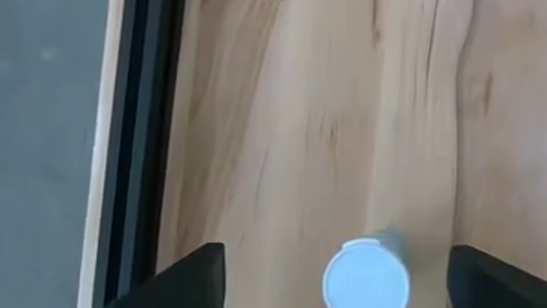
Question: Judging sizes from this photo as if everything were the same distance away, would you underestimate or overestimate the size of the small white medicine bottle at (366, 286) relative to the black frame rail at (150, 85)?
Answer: Overestimate

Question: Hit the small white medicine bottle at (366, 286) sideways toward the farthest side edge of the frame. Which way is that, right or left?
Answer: Left

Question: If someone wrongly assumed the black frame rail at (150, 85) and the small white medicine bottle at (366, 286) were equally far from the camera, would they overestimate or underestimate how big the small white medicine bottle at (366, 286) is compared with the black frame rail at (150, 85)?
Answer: Overestimate

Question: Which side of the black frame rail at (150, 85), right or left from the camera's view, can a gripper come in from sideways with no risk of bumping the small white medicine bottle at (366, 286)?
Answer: Left

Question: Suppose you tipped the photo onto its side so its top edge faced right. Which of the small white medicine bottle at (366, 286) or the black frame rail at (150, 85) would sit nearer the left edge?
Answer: The small white medicine bottle

